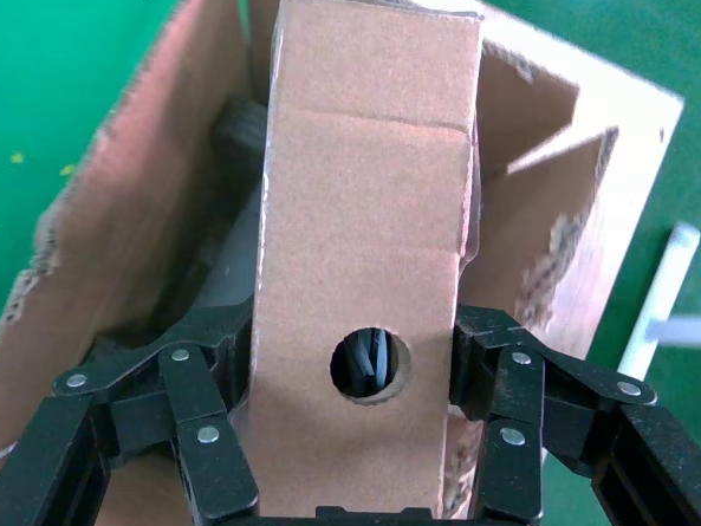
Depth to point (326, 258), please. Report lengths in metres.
0.125 metres

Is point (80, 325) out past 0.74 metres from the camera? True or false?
false

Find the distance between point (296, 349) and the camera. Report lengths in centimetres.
12.6 centimetres

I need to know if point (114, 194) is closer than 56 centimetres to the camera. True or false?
true

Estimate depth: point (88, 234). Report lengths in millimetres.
349 millimetres

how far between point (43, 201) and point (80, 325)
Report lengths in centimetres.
18.4 centimetres

